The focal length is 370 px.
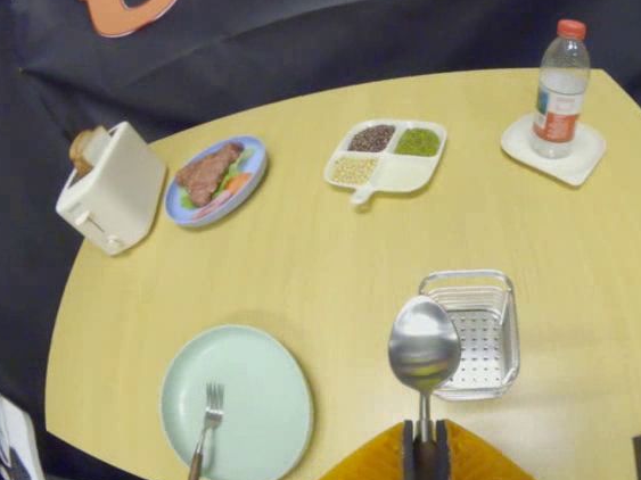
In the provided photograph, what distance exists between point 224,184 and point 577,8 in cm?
82.9

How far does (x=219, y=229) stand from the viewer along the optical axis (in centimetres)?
54.9

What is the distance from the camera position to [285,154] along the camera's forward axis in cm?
60.9

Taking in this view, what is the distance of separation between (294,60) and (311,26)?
10.2 centimetres

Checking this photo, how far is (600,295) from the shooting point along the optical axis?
0.904 ft

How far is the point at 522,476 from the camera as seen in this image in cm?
7.2

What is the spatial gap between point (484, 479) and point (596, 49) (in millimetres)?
945

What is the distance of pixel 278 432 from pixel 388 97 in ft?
2.040

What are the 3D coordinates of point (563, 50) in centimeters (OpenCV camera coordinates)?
(23.2, -24.6, 27.9)

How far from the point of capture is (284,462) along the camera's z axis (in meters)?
0.291

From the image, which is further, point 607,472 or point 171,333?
point 171,333

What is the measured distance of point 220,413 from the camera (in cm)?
35.6

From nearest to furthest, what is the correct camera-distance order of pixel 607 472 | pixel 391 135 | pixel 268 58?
pixel 607 472
pixel 391 135
pixel 268 58

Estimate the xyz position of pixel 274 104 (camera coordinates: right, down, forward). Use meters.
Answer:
(-0.120, -0.337, 0.757)

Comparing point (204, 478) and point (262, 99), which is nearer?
point (204, 478)

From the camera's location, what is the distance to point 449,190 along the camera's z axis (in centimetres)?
43.5

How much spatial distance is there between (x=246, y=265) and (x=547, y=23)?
2.666 feet

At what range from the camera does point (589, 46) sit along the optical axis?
55.6 centimetres

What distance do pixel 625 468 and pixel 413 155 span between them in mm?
488

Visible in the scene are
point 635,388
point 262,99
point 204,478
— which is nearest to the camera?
point 635,388

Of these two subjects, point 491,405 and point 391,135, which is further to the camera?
point 391,135

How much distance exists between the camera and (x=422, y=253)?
39.4 cm

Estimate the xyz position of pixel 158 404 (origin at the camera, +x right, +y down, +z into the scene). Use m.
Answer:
(-0.230, 0.225, 0.395)
